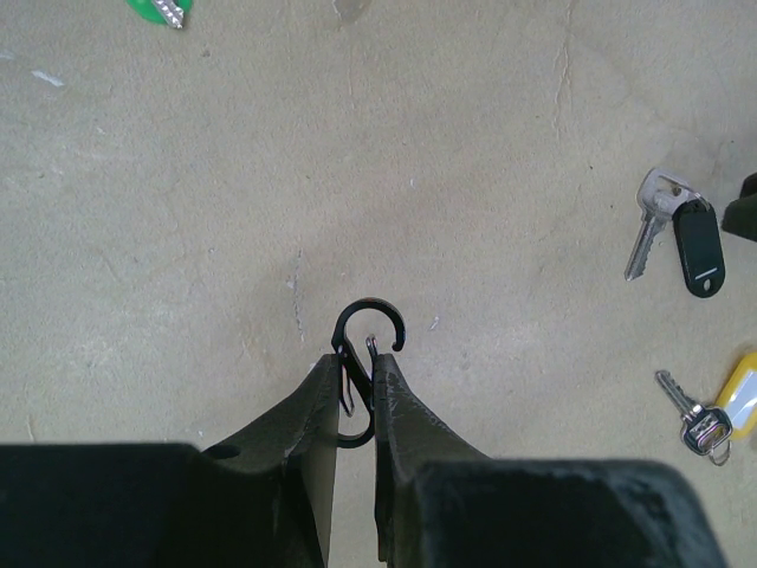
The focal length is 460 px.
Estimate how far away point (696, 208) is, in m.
0.215
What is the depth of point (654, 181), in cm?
21.3
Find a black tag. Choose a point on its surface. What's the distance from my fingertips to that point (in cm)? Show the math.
Where the fingertips would meet: pixel (359, 365), depth ~ 14.8 cm
Black tag: pixel (694, 221), depth ~ 21.5 cm
Ahead = object depth - fingertip depth = 21.5 - 14.8 = 6.7 cm
Right of the fingertips ~ 15.5 cm
Down from the fingertips ~ -5.6 cm
Straight-line distance = sqrt(ahead**2 + right**2 + down**2) = sqrt(6.7**2 + 15.5**2 + (-5.6)**2) = 17.8 cm
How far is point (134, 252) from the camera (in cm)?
16.8
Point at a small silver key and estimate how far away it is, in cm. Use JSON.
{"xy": [707, 428], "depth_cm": 22.8}
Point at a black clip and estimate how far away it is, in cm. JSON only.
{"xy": [353, 369], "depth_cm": 14.6}
